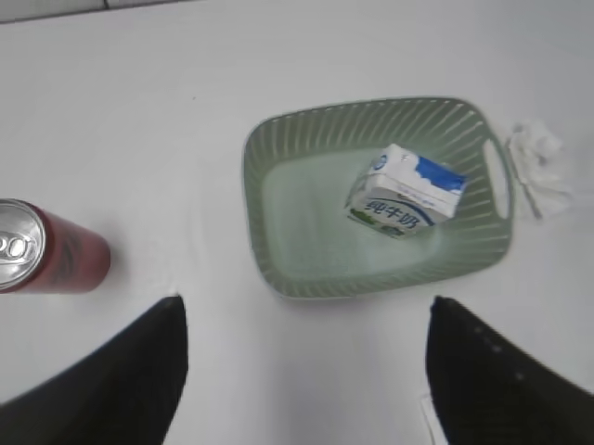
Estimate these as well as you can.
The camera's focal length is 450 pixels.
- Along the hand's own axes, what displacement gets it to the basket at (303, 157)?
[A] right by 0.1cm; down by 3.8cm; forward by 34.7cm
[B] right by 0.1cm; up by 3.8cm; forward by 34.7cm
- [A] right by 0.1cm; down by 3.8cm; forward by 34.7cm
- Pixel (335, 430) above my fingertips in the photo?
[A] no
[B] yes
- [A] no
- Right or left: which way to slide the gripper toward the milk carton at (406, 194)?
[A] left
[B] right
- [B] right
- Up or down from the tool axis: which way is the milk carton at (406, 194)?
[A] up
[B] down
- [B] down
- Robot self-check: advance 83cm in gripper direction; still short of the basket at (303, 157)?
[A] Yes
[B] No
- [B] No
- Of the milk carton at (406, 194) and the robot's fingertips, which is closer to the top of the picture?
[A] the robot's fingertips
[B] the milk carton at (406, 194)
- [B] the milk carton at (406, 194)
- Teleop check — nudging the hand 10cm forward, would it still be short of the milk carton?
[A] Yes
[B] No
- [A] Yes
